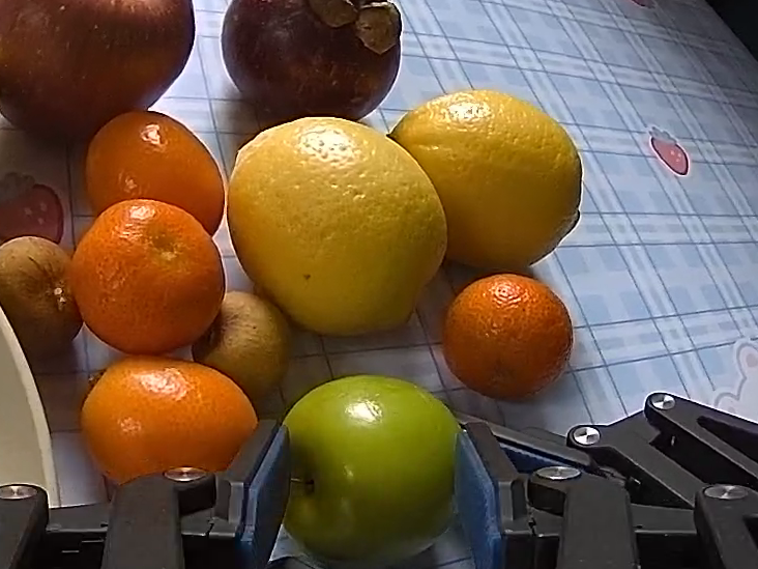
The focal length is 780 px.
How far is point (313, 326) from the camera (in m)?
0.19
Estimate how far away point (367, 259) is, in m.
0.18
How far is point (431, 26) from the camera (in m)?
0.32
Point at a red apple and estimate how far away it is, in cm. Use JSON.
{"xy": [87, 32], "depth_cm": 17.6}
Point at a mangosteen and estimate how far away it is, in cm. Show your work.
Pixel: (308, 43)
Edges: (220, 42), (400, 35)
Apparent size = √((400 − 220)² + (42 − 35)²) = 180 px
Real size ≈ 5.5 cm
Depth = focal length × real size ÷ apparent size = 780 × 5.5 ÷ 180 = 23.8 cm
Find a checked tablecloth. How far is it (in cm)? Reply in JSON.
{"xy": [748, 177], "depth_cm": 36.2}
